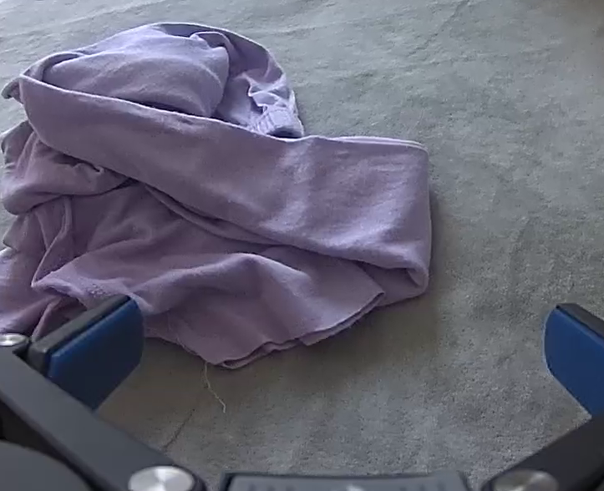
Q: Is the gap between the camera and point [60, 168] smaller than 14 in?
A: Yes.
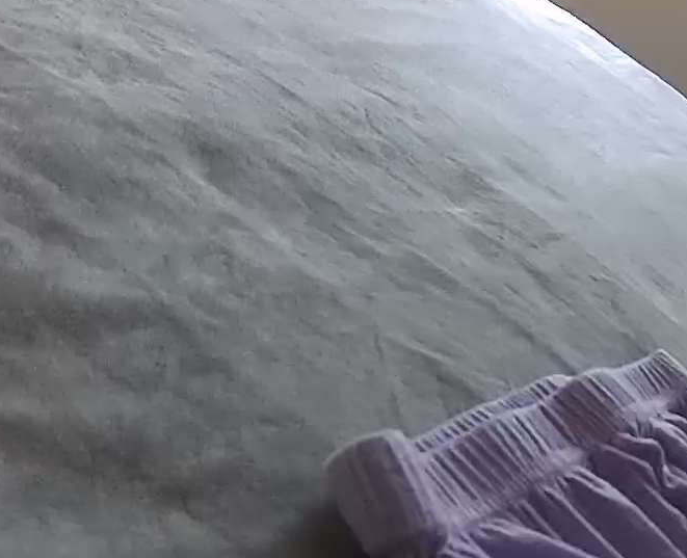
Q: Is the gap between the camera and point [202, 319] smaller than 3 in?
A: No.
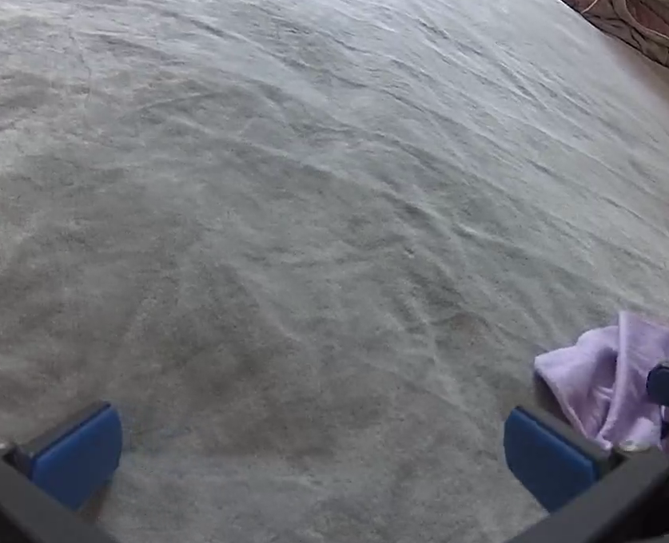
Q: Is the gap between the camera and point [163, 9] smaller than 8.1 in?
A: No.
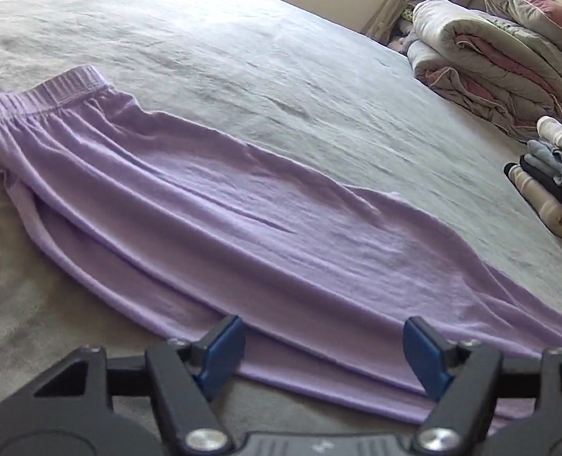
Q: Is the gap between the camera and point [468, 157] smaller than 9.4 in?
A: No.
